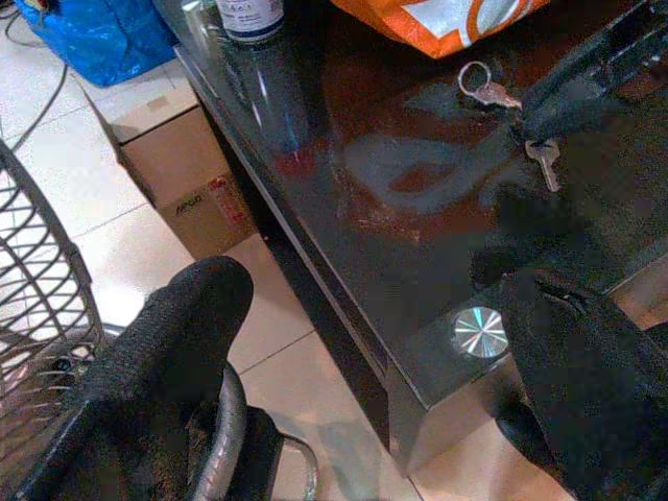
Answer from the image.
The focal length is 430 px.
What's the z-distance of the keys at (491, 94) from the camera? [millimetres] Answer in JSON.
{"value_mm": 300}
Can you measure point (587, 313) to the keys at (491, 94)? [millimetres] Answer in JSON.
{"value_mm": 267}
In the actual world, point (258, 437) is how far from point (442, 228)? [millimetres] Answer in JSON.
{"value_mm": 238}
